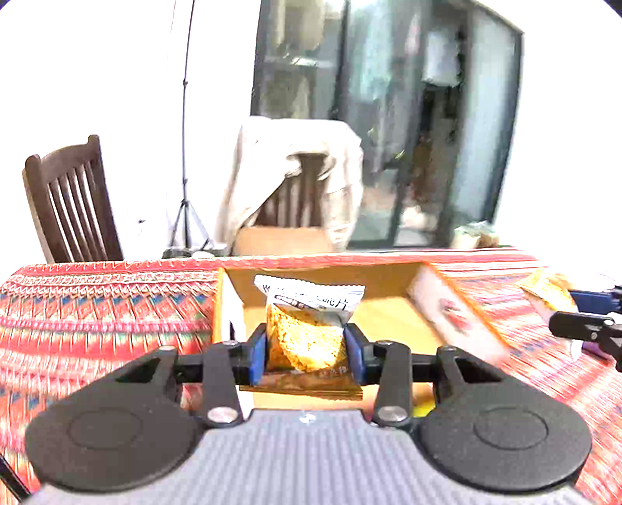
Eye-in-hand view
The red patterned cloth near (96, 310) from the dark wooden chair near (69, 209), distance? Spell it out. Forty-six centimetres
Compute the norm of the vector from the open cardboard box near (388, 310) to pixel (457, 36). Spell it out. Three hundred five centimetres
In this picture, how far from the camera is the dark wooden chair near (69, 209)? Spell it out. Fifty-eight centimetres
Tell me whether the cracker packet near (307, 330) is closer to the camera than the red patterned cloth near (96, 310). Yes
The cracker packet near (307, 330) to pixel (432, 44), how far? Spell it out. Three hundred five centimetres
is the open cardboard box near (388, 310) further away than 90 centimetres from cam No
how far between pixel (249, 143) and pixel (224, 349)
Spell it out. One hundred four centimetres
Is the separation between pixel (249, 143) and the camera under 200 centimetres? Yes
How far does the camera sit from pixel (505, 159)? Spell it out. Two hundred six centimetres
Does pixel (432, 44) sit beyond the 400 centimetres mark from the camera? No
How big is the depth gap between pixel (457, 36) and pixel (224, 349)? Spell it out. One hundred eighty-six centimetres
